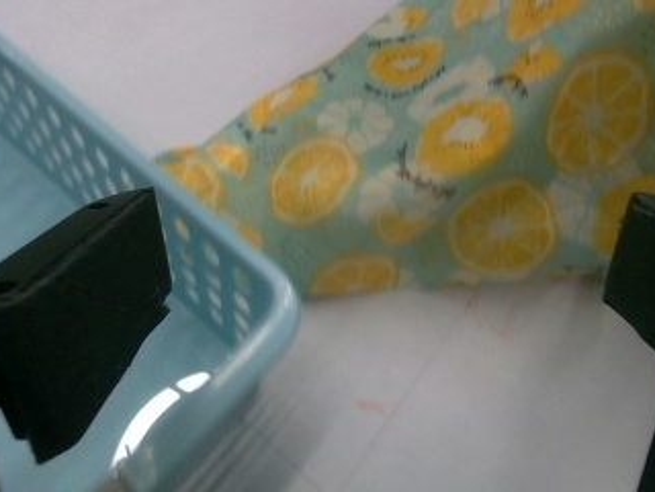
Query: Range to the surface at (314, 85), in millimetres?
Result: About 257 millimetres.
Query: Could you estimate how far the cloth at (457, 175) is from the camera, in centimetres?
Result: Approximately 19.1 centimetres.
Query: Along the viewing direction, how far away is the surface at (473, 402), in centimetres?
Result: It's about 20.9 centimetres away.
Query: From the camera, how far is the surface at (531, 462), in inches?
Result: 7.8 inches or so.
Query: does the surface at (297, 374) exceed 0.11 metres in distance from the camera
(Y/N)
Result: Y
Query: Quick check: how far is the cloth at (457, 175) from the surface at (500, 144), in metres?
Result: Somewhere around 0.022 metres.
